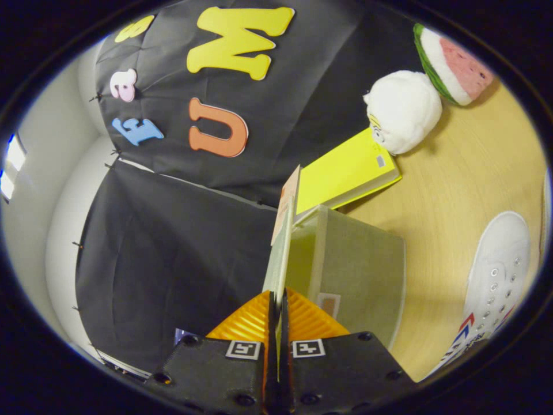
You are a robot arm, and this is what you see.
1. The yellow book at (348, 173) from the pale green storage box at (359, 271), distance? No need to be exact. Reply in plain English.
The pale green storage box at (359, 271) lies at a distance from the yellow book at (348, 173) of about 29 centimeters.
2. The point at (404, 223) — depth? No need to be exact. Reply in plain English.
The camera sees the point at (404, 223) at a depth of 27 centimeters.
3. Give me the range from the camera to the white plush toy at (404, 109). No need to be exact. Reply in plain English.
The depth of the white plush toy at (404, 109) is 21 centimeters.
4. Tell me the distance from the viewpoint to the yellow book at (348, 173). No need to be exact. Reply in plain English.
Seen from the camera, the yellow book at (348, 173) lies at a depth of 41 centimeters.
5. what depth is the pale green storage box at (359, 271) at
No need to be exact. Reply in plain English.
From the viewpoint of this photo, the pale green storage box at (359, 271) is 19 centimeters away.
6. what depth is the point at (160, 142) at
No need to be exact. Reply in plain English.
The camera's distance to the point at (160, 142) comes out to 73 centimeters.
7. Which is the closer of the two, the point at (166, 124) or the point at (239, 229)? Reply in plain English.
Of the point at (166, 124) and the point at (239, 229), the shallower in depth is the point at (166, 124).
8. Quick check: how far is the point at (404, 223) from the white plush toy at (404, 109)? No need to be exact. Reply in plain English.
Taking depth into account, the point at (404, 223) and the white plush toy at (404, 109) are 23 centimeters apart.
